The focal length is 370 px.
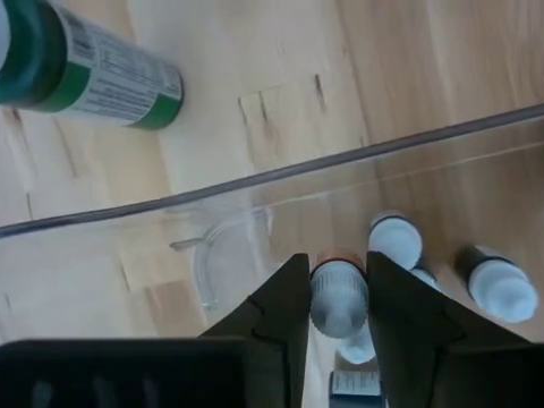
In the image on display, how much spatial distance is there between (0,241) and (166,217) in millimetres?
107

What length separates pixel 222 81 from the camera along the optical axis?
173 mm

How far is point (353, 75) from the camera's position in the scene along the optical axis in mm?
156

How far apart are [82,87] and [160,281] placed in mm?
103

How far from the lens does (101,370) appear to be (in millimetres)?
37

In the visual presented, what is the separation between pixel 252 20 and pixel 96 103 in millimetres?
77

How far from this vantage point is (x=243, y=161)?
174mm

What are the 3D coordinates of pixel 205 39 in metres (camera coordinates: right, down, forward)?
(-0.030, -0.076, 0.174)

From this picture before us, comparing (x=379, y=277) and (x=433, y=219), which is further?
(x=433, y=219)

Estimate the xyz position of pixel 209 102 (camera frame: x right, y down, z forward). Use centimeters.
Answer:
(-2.9, -4.8, 17.6)

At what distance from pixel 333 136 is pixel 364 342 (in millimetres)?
86

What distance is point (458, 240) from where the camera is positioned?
0.15 metres

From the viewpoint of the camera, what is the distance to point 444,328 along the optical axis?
2.40 inches

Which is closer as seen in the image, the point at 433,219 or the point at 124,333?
the point at 433,219

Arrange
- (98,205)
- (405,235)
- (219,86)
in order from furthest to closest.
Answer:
(98,205) > (219,86) > (405,235)

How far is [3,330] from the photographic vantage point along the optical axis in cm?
22.7

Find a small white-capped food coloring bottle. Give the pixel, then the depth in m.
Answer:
(338,303), 0.090 m

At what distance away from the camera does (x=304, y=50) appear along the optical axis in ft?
0.53
